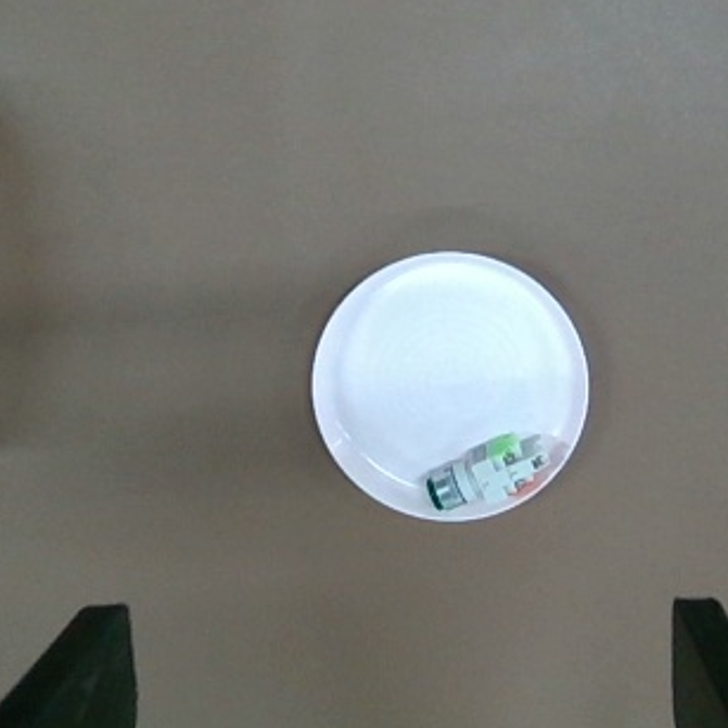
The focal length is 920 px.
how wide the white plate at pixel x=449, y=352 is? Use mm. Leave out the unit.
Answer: 184
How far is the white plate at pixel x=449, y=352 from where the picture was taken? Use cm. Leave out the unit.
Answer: 62.3
